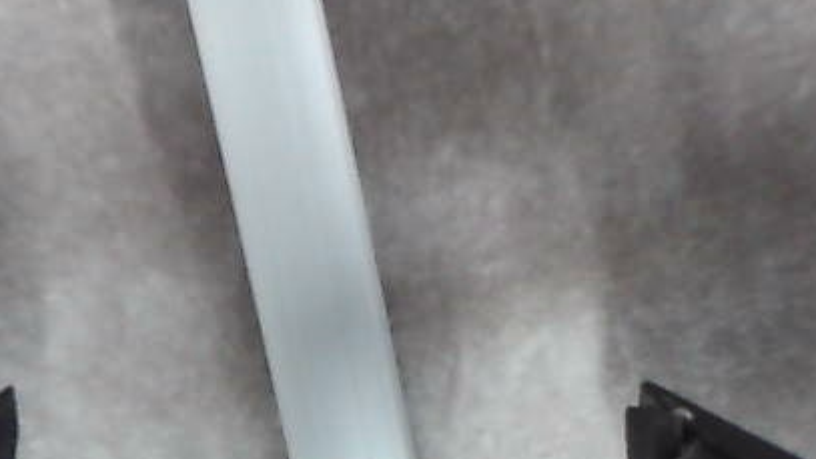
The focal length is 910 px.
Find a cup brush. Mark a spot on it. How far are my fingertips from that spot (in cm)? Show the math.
Where the fingertips would meet: pixel (327, 417), depth: about 13.3 cm
Cup brush: pixel (297, 253), depth: about 13.3 cm
Ahead = object depth - fingertip depth = 13.3 - 13.3 = 0.0 cm
Right of the fingertips: about -0.4 cm
Down from the fingertips: about -2.4 cm
Straight-line distance = sqrt(ahead^2 + right^2 + down^2) = sqrt(0.0^2 + (-0.4)^2 + (-2.4)^2) = 2.4 cm
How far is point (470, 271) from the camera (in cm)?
14.8
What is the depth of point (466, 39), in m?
0.147
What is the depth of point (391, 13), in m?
0.148
